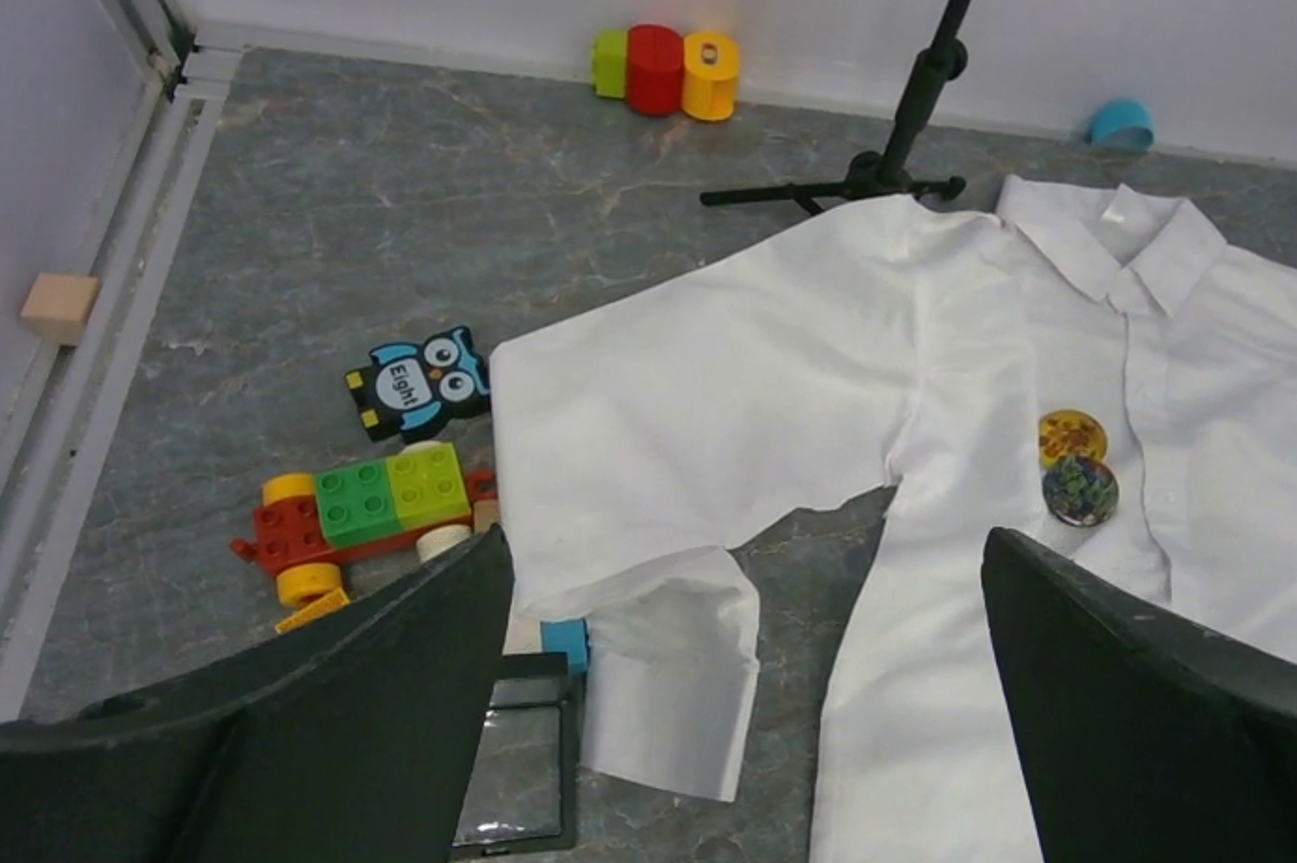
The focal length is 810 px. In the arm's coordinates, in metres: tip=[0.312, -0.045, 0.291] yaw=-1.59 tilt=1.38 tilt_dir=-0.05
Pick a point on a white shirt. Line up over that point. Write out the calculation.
White shirt: at (853, 363)
Spot straight below the gripper: (661, 750)
Error right in the image: about 0.105 m
Error up in the image: about 0.226 m
Image right, in the arm's axes = (cos(yaw), sin(yaw)) = (cos(-1.59), sin(-1.59)) = (-0.019, -1.000)
Image up, in the arm's axes = (-sin(yaw), cos(yaw)) = (1.000, -0.019)
Move = error right * image right + error up * image up = 0.105 * (-0.019, -1.000) + 0.226 * (1.000, -0.019) = (0.224, -0.109) m
Goal = tip + move = (0.312, -0.045) + (0.224, -0.109) = (0.536, -0.154) m
Length of the move = sqrt(0.224^2 + (-0.109)^2) = 0.249 m
Lined up before moving (within 0.02 m)? 0.249 >= 0.02, so no
